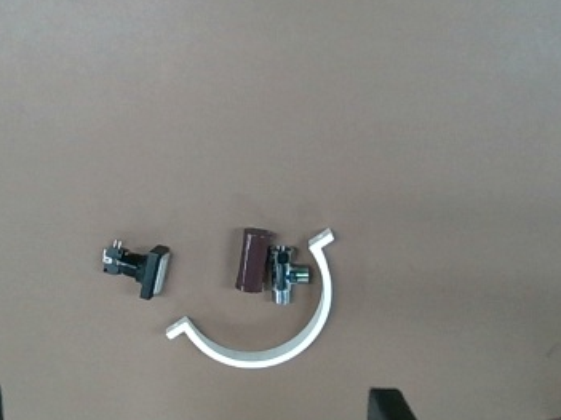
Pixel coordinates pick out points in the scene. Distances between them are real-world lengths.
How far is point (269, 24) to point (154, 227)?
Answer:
about 23.3 cm
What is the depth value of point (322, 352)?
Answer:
about 66.5 cm
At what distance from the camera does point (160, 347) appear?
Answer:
about 65.4 cm
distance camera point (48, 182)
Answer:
about 61.4 cm
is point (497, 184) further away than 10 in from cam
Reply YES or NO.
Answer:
YES
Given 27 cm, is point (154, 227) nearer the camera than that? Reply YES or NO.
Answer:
NO
